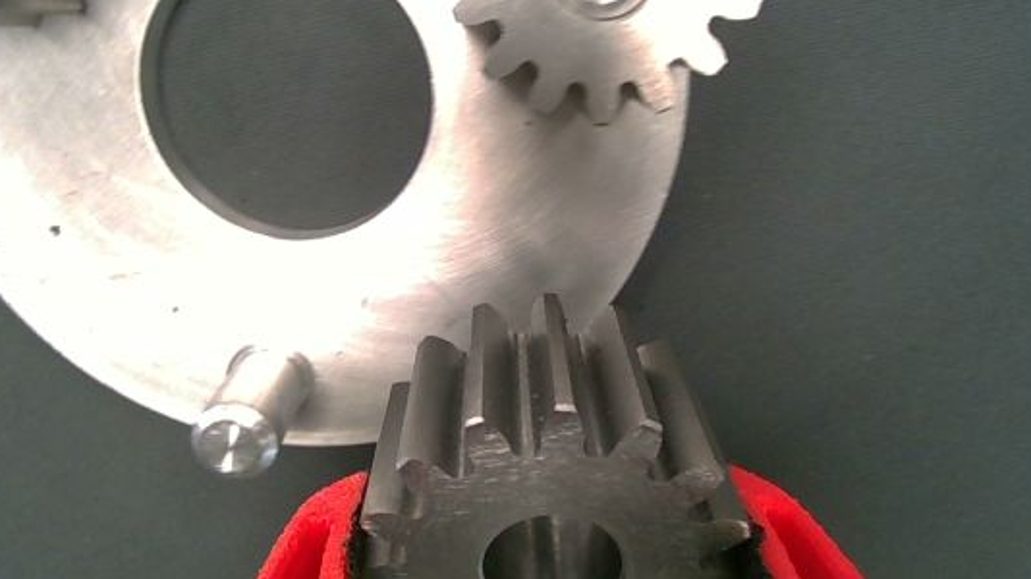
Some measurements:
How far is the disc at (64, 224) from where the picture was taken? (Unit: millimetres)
134 millimetres
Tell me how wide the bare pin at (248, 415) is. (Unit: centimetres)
1.3 centimetres
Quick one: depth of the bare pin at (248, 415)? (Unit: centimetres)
12.2 centimetres
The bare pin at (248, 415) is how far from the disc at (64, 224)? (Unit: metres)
0.051 metres
